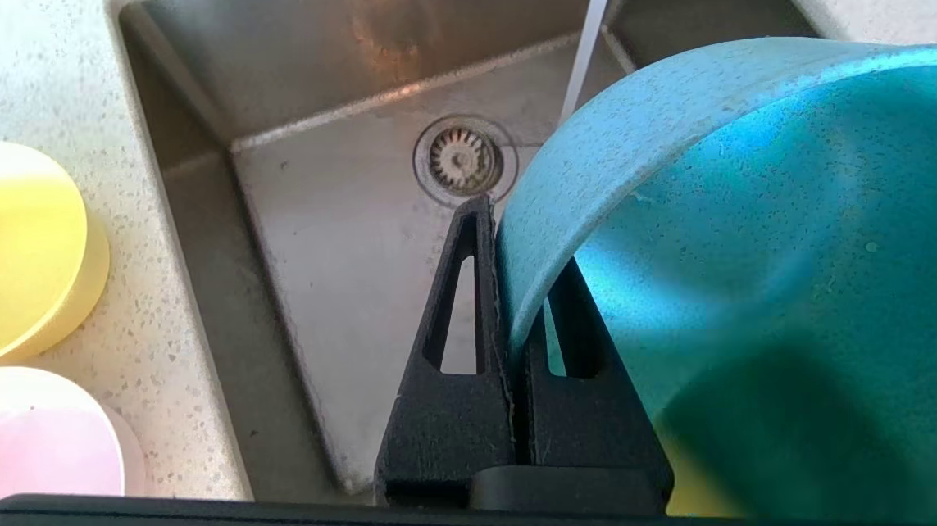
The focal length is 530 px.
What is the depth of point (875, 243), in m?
0.155
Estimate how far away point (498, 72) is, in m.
0.659
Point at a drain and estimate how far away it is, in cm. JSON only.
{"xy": [463, 150], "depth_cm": 62.2}
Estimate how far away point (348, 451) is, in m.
0.485
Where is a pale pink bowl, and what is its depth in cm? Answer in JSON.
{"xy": [15, 428], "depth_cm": 25.6}
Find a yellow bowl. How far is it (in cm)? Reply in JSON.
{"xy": [11, 236], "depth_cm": 30.6}
